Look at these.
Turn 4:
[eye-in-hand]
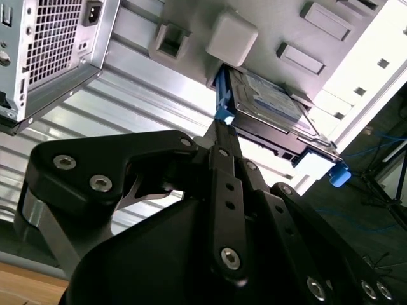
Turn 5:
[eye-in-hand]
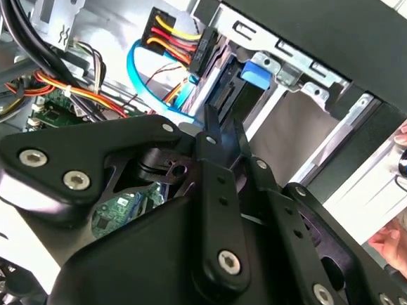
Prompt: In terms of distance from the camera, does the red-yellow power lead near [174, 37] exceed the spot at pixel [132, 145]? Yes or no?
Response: yes

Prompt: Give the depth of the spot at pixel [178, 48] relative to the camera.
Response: 15.0 cm

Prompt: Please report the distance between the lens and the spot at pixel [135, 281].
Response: 5.9 cm

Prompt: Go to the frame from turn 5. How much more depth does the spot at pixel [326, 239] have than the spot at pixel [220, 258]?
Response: 3.9 cm

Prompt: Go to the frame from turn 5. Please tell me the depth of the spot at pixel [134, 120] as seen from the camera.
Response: 10.5 cm

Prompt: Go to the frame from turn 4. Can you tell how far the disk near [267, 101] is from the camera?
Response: 23.2 cm

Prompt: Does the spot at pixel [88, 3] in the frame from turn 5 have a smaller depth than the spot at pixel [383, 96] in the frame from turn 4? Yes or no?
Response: yes

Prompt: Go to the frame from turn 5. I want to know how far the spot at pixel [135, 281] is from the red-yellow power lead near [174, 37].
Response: 12.5 cm

